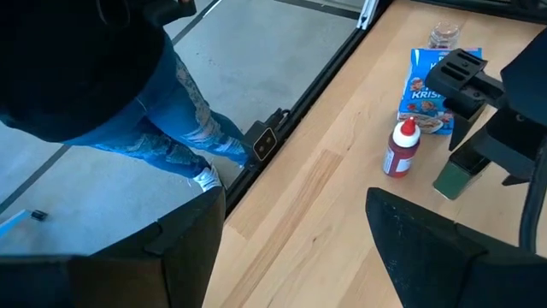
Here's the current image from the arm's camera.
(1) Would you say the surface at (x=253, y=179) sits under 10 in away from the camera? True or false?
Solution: False
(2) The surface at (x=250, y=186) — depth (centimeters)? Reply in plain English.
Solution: From where the picture was taken, the surface at (x=250, y=186) is about 44.3 cm away.
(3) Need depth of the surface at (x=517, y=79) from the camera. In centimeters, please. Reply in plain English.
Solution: From the lens, the surface at (x=517, y=79) is about 15.5 cm away.
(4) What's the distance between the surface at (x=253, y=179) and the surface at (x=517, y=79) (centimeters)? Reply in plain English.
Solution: The distance separating the surface at (x=253, y=179) and the surface at (x=517, y=79) is roughly 34.5 cm.
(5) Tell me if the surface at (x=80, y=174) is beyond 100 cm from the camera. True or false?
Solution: True
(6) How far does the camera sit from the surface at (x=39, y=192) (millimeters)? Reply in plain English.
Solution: The z-distance from the camera to the surface at (x=39, y=192) is 1688 mm.
